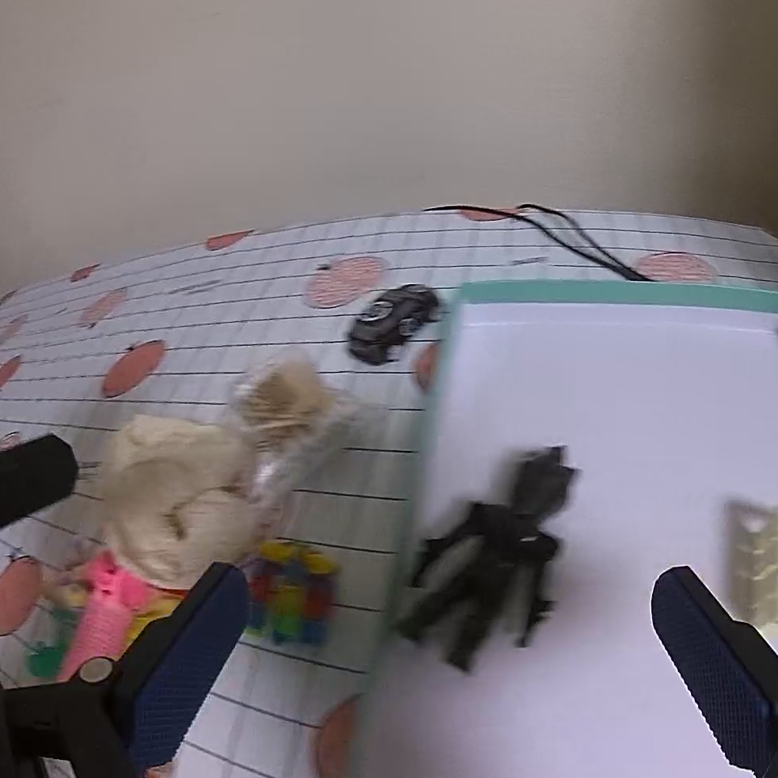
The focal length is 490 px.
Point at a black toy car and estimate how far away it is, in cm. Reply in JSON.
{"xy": [395, 322], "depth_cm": 27.3}
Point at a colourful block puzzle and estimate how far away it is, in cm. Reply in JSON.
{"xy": [288, 595], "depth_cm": 16.8}
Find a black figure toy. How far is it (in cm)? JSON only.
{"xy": [494, 548], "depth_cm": 17.5}
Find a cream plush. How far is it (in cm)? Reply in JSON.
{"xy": [177, 500], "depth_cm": 20.6}
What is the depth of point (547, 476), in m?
0.186
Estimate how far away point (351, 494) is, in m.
0.228
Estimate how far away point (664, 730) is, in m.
0.139
